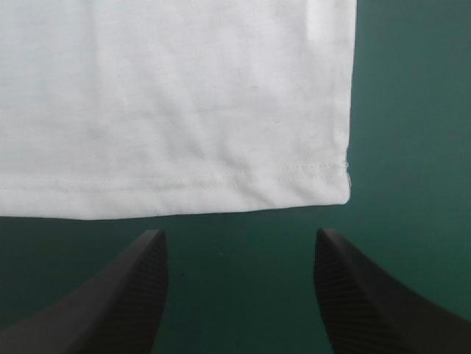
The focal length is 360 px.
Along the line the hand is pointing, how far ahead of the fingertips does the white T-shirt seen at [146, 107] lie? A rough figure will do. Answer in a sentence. The forward offset of the white T-shirt from the gripper's fingertips along the gripper's pointing direction is 3 in.
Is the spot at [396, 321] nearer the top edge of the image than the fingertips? No.
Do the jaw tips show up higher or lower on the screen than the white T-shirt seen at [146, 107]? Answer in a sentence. The jaw tips are lower in the shot.
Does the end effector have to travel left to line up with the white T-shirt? yes
